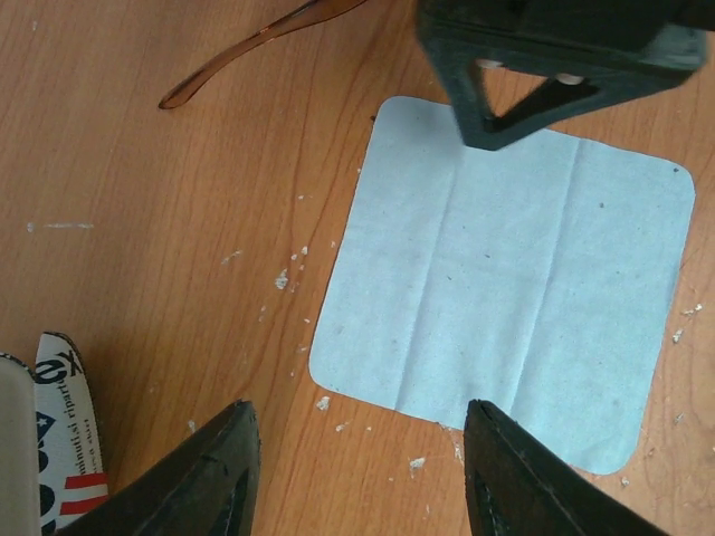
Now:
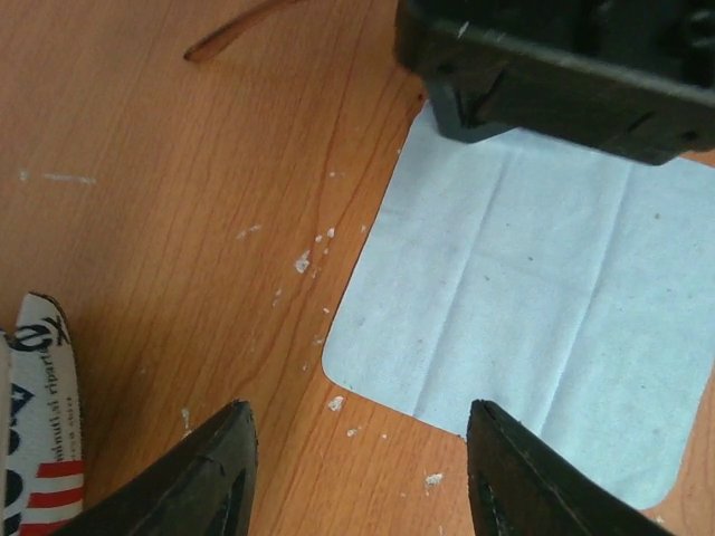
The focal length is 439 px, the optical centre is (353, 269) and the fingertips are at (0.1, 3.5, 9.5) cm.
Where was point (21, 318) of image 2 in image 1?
[39, 355]
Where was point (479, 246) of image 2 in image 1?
[440, 249]
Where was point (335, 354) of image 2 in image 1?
[320, 361]
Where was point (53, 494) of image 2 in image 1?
[80, 502]
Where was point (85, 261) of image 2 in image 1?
[91, 298]
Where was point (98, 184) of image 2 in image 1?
[96, 228]
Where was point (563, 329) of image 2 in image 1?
[523, 317]
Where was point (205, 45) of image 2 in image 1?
[176, 94]
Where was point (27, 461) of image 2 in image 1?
[55, 476]
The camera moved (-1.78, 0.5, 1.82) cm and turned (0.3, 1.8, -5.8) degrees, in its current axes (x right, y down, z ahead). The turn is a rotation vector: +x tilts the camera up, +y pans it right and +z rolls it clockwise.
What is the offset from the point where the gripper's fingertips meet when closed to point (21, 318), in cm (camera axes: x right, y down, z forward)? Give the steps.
Same point in image 1: (39, 355)
Lens distortion: small, but the shift is too small to rely on once the turn is undone
Depth ≈ 12.7 cm
Right of the camera ≈ -9.8 cm
Down from the camera ≈ 1.4 cm
From the fingertips = (right, down, depth) - fingertips = (-9.8, 1.4, 12.7) - (0.1, 3.5, 9.5) = (-9.9, -2.1, 3.2) cm
Is that point where the fingertips would close? no
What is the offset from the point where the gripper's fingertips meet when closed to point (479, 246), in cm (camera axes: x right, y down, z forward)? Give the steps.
Same point in image 1: (440, 249)
Lens distortion: small
Without the rotation = (440, 249) rotated by (-0.3, -1.8, 5.8) degrees = (427, 260)
Disparity in x = 427 - 479 = -52 px
Pixels from centre = 427 - 353 = 74 px
Depth = (focal length · move right - pixels from centre · move ahead) / disparity = (439 · (-1.78) - 74 · 1.82) / (-52) = (-781.42 - 134.68) / (-52) = -916.1 / (-52) = 17.6 cm
Right of the camera = (x - centre x) · depth / focal length = (479 - 353) · 17.6 / 439 = 5.1 cm
Down from the camera = (y - centre y) · depth / focal length = (246 - 269) · 17.6 / 439 = -0.9 cm
From the fingertips = (right, down, depth) - fingertips = (5.1, -0.9, 17.6) - (0.1, 3.5, 9.5) = (5.0, -4.4, 8.1) cm
Is that point where the fingertips would close? no
